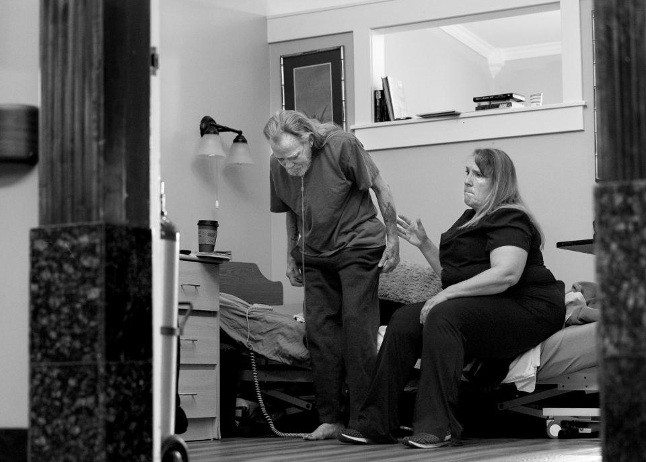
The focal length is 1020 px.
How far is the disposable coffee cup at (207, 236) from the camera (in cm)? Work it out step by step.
Opposite edges: (207, 219), (207, 252)
True size ≈ 15.2 cm
Size in pixels = 252 − 219 = 33 px
Depth = focal length × true size ÷ size in pixels = 1020 × 15.2 ÷ 33 = 469.8 cm
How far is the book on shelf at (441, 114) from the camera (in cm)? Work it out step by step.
Opposite edges: (417, 116), (461, 112)
True size ≈ 24.2 cm
Size in pixels = √((461 − 417)² + (116 − 112)²) = 44 px
Depth = focal length × true size ÷ size in pixels = 1020 × 24.2 ÷ 44 = 561.0 cm
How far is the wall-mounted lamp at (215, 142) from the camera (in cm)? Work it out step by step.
Opposite edges: (198, 147), (252, 162)
True size ≈ 29.7 cm
Size in pixels = √((252 − 198)² + (162 − 147)²) = 56 px
Depth = focal length × true size ÷ size in pixels = 1020 × 29.7 ÷ 56 = 541.0 cm
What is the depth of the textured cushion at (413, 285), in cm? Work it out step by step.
Opposite edges: (379, 282), (441, 282)
True size ≈ 27.6 cm
Size in pixels = 441 − 379 = 62 px
Depth = focal length × true size ÷ size in pixels = 1020 × 27.6 ÷ 62 = 454.1 cm
